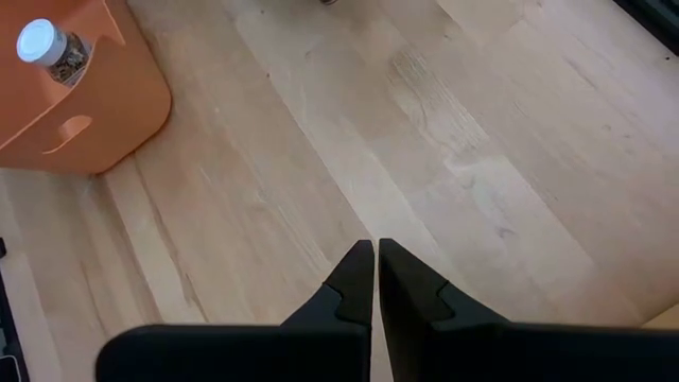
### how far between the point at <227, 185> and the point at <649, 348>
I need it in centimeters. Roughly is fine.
37

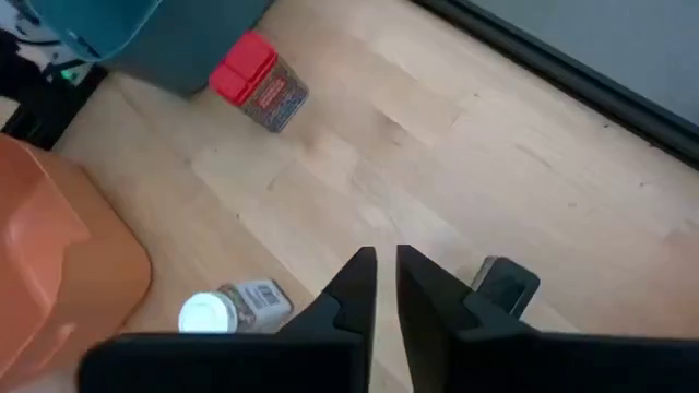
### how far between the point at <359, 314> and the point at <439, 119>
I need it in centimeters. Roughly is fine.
31

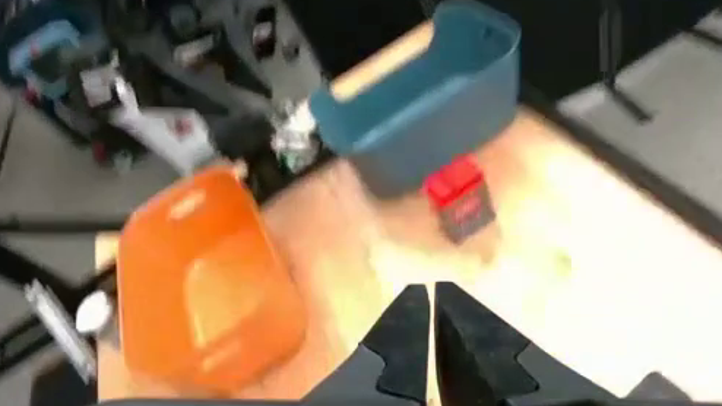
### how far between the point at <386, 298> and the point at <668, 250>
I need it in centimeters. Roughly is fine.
31

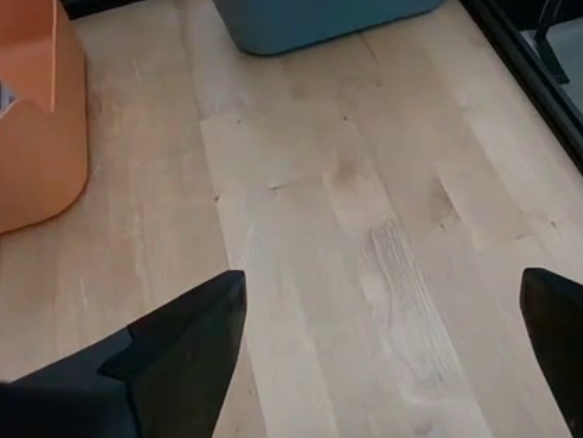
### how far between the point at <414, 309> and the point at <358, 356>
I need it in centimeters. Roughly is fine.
5

